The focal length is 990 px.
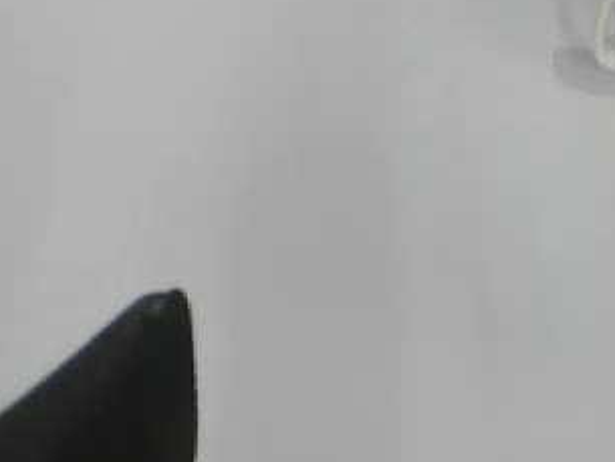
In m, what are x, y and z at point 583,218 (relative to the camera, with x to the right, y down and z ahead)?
(0.111, -0.004, 0.396)

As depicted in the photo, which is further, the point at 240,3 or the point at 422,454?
the point at 240,3

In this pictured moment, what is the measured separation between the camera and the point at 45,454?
0.087m

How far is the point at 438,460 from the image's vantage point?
1.115ft

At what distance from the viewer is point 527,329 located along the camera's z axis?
367 millimetres

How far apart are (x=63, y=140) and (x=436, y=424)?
0.221 meters

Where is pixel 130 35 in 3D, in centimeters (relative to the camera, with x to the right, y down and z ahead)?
(-9.0, -10.0, 50.8)

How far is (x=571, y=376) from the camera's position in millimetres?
352

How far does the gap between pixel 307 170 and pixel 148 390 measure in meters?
0.328

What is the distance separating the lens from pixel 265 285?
1.296 feet

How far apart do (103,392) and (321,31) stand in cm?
41.3

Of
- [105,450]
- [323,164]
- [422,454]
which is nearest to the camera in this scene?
[105,450]

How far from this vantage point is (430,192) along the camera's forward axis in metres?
0.415

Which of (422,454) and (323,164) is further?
(323,164)

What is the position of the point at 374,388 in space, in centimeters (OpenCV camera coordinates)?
(2.4, 5.5, 36.0)

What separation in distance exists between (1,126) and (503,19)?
0.806 ft

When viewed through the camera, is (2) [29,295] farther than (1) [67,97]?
No

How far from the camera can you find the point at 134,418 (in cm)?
10.3

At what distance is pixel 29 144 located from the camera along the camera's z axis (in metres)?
0.463

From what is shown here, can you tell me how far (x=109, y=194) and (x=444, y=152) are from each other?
0.145 meters

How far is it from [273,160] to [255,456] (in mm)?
138

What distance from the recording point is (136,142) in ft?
1.497

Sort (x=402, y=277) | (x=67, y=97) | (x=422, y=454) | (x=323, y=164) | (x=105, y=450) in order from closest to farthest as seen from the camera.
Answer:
(x=105, y=450)
(x=422, y=454)
(x=402, y=277)
(x=323, y=164)
(x=67, y=97)
